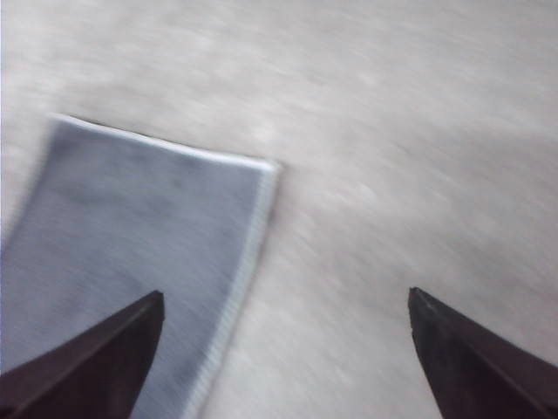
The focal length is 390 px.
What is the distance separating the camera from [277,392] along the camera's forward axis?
233mm

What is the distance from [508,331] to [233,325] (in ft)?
0.523

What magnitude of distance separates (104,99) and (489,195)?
340 mm

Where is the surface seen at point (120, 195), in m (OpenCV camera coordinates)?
(-0.136, -0.010, 0.325)

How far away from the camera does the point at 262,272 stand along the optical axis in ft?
0.863

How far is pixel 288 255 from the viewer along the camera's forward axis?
0.861 feet

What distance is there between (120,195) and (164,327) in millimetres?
120

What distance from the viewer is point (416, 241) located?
0.791 feet

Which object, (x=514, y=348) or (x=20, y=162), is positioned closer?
(x=514, y=348)

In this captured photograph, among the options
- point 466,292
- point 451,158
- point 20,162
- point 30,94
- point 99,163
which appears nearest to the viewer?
point 466,292

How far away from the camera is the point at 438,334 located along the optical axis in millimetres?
104

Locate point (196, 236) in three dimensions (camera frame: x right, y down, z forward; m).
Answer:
(-0.066, 0.021, 0.289)

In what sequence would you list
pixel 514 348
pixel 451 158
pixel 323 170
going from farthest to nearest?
pixel 323 170 → pixel 451 158 → pixel 514 348

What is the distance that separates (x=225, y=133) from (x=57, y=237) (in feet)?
0.538

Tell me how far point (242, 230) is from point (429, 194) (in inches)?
5.01

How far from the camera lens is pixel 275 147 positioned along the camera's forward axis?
0.298 metres

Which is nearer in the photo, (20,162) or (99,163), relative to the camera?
(99,163)

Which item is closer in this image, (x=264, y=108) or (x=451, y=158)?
(x=451, y=158)

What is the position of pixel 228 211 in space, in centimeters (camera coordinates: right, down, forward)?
(-4.2, 0.2, 28.8)

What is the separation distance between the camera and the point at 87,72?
15.75 inches

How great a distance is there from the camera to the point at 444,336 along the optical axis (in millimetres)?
101

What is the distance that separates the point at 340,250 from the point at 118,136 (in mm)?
228

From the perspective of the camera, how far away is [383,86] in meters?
0.289
